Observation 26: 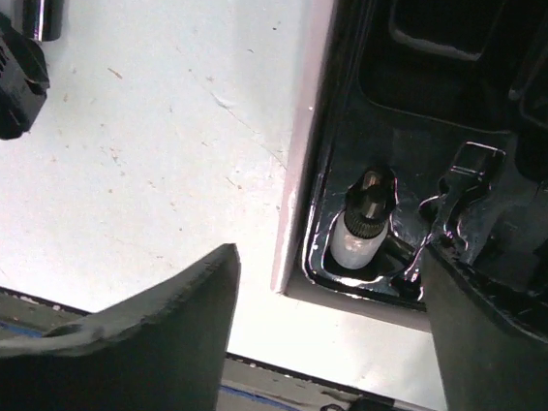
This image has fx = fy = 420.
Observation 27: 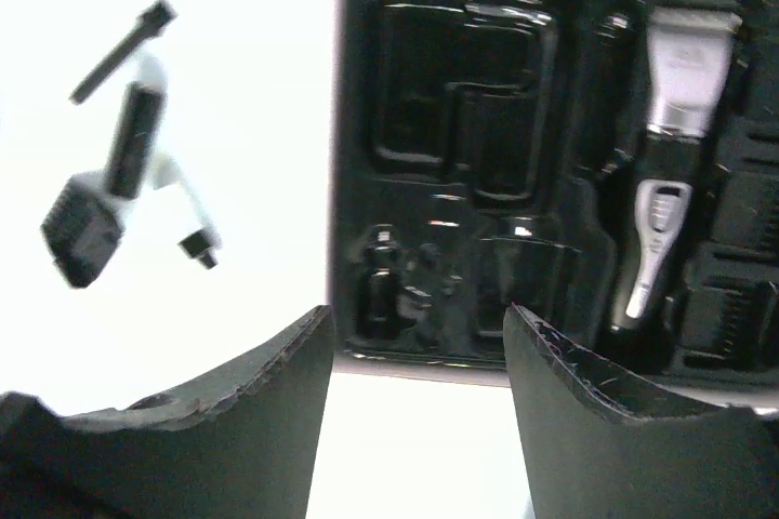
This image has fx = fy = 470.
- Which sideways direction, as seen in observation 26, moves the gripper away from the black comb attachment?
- right
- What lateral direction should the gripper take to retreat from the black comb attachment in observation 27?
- left
